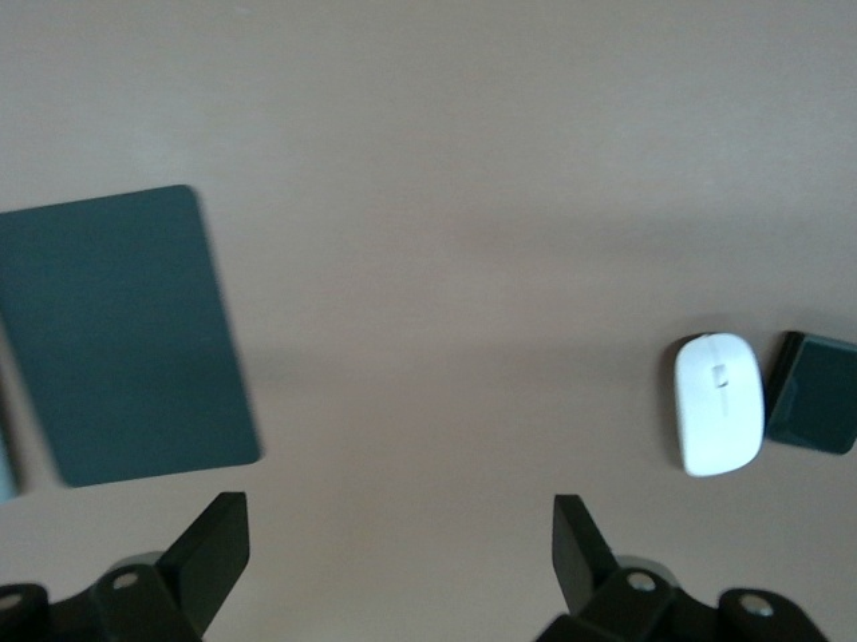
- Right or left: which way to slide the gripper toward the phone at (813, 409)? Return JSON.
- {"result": "right"}
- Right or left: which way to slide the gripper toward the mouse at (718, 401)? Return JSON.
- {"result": "right"}
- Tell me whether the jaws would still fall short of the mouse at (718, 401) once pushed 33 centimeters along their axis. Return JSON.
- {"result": false}
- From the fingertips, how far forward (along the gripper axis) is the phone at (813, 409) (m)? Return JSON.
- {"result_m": 0.220}
